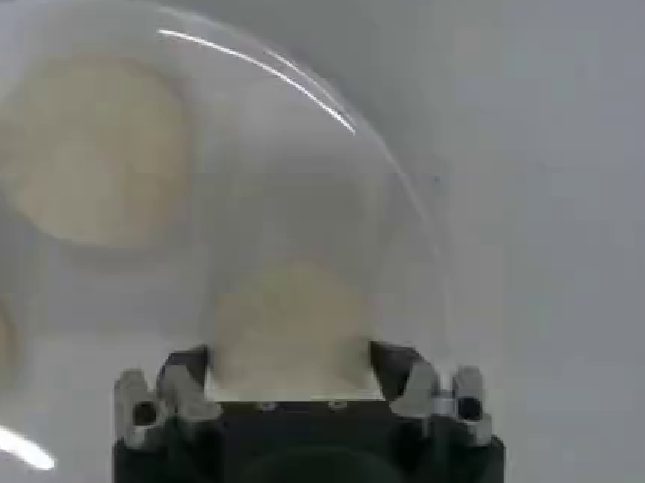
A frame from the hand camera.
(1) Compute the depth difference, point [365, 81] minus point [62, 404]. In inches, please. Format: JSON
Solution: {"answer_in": 2.2}
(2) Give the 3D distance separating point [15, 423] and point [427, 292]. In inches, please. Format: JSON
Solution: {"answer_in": 7.9}
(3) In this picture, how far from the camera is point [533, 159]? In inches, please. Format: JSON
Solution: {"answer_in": 11.4}
